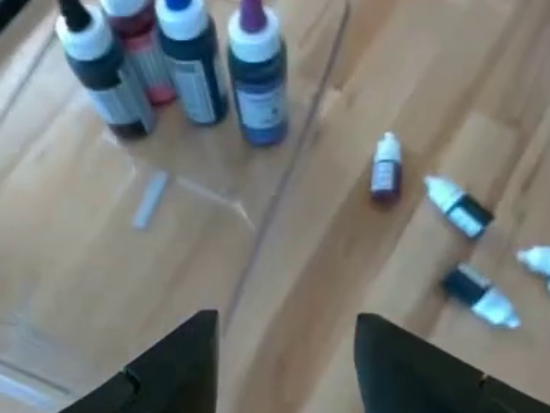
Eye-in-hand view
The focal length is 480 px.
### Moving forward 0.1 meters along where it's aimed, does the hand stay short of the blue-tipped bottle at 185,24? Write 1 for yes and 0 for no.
1

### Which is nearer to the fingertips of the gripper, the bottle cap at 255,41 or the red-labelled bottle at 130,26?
That would be the bottle cap.

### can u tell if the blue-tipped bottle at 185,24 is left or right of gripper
Left, I think.

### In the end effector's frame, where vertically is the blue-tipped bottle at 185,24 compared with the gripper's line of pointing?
About 0.084 meters up.

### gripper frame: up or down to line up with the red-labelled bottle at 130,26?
Shift up.

